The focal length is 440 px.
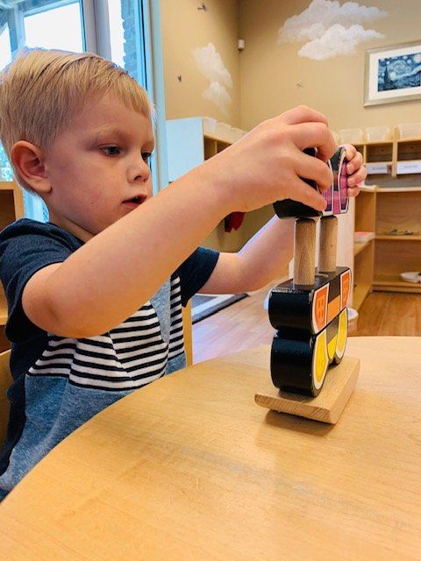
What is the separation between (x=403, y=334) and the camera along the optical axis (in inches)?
89.4

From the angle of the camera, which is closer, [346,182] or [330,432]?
[330,432]

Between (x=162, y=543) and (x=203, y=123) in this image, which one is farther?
(x=203, y=123)

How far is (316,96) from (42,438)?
4.11m

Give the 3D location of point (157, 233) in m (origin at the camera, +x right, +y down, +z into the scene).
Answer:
(-0.04, -0.04, 0.37)

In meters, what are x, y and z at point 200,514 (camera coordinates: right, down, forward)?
(-0.01, 0.16, 0.30)

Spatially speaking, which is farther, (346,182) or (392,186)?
(392,186)

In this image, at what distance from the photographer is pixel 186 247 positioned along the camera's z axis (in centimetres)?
38

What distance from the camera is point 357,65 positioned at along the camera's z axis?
3797mm

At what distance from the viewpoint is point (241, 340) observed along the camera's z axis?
220 cm

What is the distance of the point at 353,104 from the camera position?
3.85 meters

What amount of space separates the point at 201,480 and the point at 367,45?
4259 millimetres

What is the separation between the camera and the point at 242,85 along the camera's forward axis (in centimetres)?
430

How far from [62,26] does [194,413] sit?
8.33 feet

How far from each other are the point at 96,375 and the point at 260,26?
4.40 meters

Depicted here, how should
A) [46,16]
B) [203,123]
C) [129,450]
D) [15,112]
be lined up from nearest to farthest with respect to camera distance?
1. [129,450]
2. [15,112]
3. [46,16]
4. [203,123]

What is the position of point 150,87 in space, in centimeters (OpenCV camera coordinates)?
(-42, -135, 304)

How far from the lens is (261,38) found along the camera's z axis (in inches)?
163

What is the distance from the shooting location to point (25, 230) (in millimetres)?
529

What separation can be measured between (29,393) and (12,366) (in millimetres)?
75

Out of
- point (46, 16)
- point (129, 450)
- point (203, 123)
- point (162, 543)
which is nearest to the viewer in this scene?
point (162, 543)

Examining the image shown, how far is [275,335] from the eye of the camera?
44 cm

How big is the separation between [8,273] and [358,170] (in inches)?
16.5
